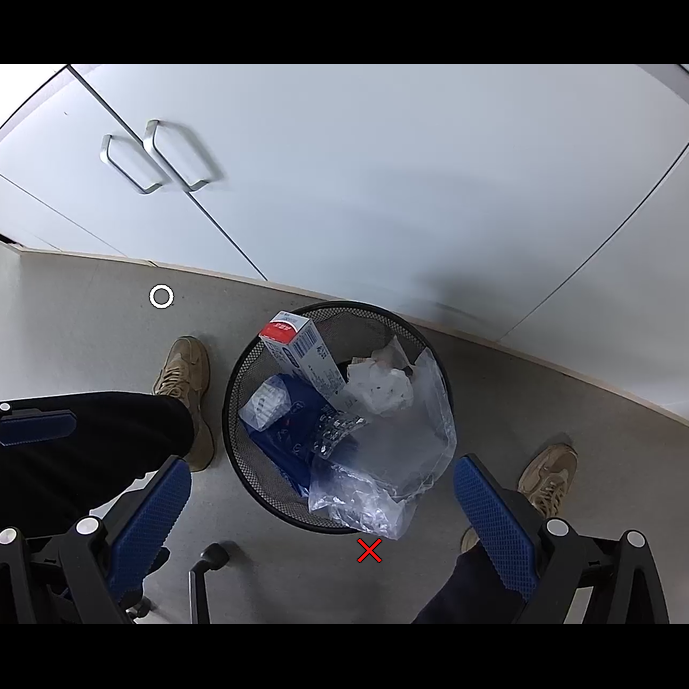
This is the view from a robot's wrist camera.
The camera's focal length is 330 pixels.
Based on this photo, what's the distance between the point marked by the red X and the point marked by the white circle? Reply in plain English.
It comes to 80.6 centimetres.

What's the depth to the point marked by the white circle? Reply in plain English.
Estimated at 79.0 centimetres.

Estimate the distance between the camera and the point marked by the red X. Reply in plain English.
It's about 57.5 centimetres away.

